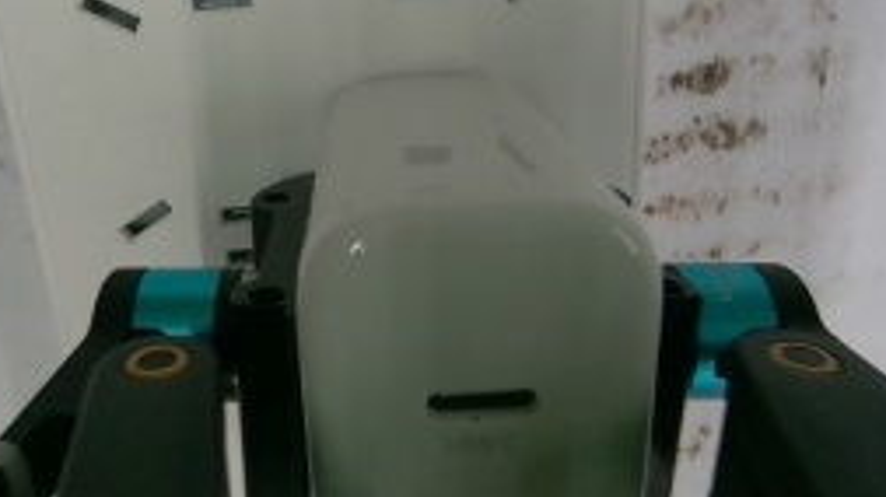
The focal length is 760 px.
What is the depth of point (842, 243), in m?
0.143
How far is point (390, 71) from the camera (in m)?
0.101
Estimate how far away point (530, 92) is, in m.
0.102
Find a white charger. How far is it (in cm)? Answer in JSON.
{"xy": [481, 292], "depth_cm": 6.2}
